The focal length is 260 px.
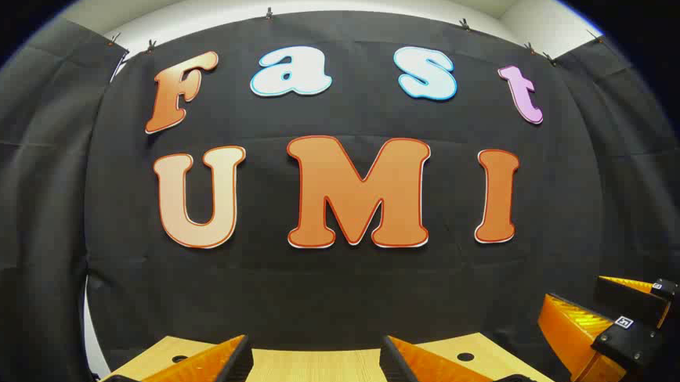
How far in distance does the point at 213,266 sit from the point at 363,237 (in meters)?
0.425

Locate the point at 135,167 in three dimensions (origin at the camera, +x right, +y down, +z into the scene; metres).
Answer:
(-0.661, -0.122, 0.621)

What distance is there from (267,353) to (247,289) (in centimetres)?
24.8

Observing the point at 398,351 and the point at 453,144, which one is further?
the point at 453,144

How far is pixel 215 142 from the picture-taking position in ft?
2.099

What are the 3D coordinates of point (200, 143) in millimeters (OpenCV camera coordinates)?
(-395, -172, 640)

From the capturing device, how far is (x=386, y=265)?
0.629 meters

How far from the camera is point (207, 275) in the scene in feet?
1.951

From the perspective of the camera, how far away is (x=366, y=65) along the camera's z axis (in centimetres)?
68.3

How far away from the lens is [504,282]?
63.9 cm

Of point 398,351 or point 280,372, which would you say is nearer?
point 398,351

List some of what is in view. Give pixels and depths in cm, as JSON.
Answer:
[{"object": "wooden desktop", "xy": [349, 381], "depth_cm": 44.6}]

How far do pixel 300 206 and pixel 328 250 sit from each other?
149mm

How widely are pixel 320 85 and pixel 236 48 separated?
0.374 metres

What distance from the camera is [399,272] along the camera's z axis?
629 millimetres

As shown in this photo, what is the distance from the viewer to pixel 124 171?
594mm

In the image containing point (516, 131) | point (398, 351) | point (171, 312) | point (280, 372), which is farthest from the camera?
point (516, 131)

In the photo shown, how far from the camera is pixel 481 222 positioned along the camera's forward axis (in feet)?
2.107
